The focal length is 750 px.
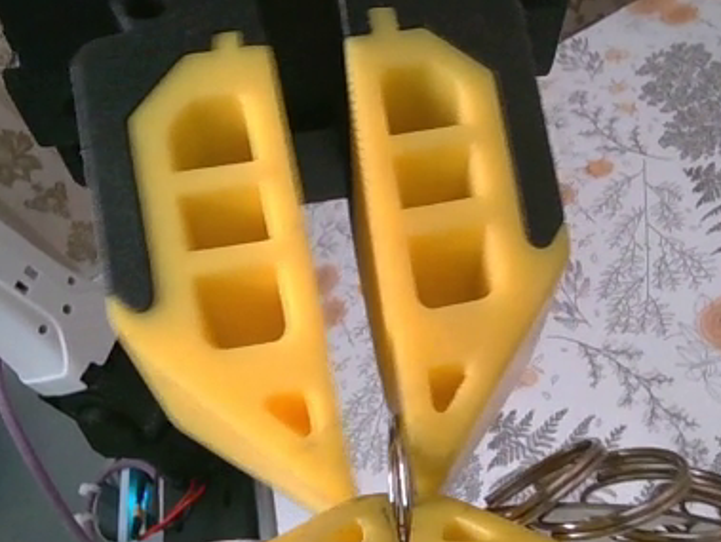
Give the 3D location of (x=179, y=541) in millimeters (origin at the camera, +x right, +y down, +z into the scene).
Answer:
(-127, 190, 531)

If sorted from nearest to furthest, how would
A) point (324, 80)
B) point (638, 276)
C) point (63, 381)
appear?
1. point (324, 80)
2. point (63, 381)
3. point (638, 276)

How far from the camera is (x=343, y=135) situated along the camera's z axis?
0.481ft

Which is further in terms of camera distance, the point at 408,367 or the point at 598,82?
the point at 598,82

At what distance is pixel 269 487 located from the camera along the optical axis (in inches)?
20.84

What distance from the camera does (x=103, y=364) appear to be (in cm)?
45.8

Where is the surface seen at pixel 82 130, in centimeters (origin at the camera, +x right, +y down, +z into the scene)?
(-3.7, -1.9, 10.1)

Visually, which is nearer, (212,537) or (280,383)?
(280,383)

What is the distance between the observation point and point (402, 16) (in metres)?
0.106

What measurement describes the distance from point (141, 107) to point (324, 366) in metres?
0.043

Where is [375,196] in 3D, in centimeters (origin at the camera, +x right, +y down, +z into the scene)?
(0.2, -1.0, 9.9)

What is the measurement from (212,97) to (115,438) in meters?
0.421

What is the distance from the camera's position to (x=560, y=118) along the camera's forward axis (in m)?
0.626

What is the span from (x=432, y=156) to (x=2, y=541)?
652mm

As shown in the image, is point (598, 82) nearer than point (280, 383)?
No

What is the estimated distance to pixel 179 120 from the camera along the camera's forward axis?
10.2 cm

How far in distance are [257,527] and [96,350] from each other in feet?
0.537

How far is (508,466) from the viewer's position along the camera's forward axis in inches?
17.76

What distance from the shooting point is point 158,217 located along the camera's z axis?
0.097m

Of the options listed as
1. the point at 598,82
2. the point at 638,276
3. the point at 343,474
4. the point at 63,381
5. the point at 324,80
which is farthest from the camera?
the point at 598,82

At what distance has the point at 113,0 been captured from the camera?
0.114 meters

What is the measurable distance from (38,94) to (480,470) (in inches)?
15.16

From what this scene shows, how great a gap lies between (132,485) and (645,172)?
1.504ft
